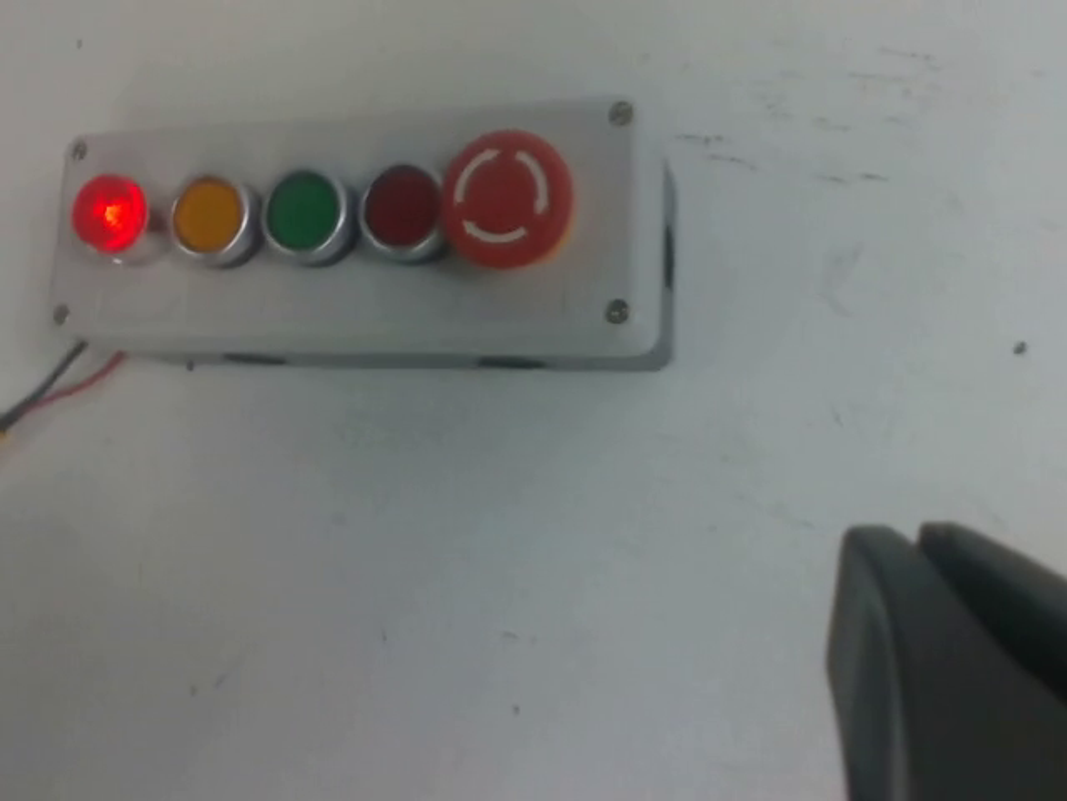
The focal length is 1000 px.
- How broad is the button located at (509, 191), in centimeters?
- 4 cm
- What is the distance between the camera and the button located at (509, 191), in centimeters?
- 28 cm
